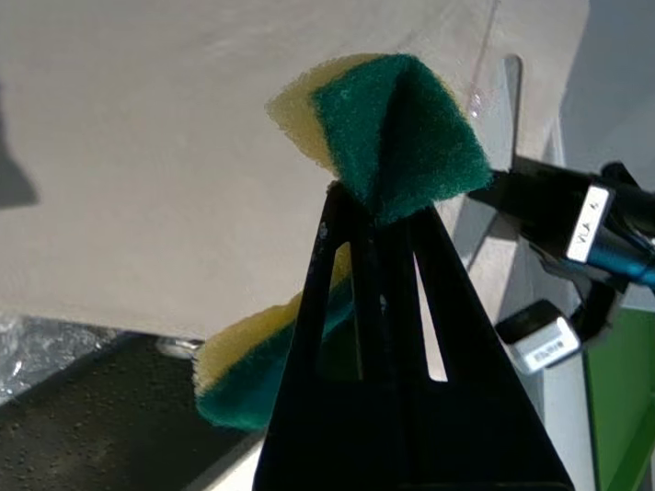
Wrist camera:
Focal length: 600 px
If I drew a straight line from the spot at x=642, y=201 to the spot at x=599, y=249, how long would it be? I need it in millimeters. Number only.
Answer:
40
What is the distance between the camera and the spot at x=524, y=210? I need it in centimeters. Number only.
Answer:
38.3
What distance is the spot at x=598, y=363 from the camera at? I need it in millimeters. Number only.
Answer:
841
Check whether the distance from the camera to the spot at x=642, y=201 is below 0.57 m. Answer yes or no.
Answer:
yes
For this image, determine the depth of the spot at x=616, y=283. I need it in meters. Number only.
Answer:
0.382
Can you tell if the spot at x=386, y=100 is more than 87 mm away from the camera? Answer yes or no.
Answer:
yes
